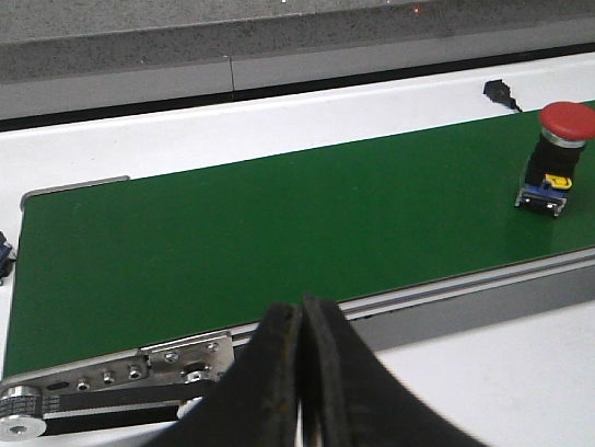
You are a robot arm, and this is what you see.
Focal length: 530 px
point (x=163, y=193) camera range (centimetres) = 40.4
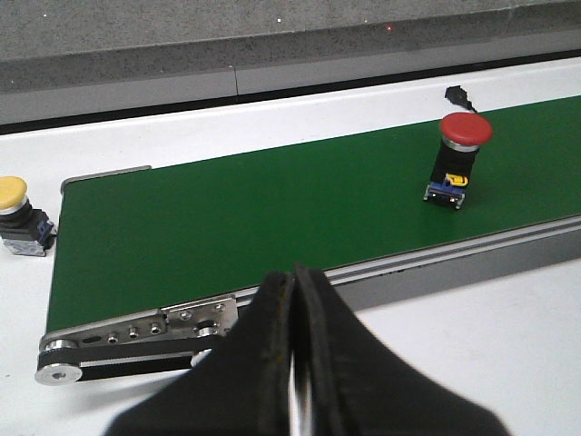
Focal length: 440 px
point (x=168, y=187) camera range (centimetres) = 39.8
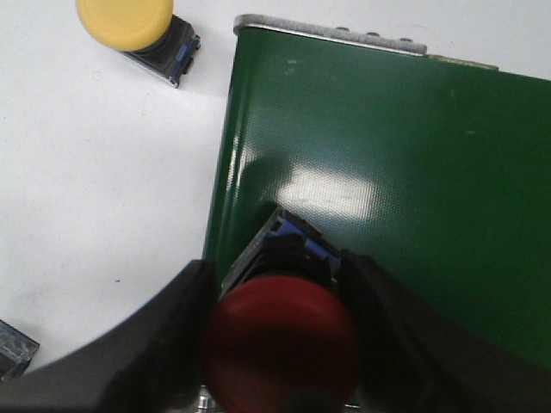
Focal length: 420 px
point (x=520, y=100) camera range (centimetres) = 18.1
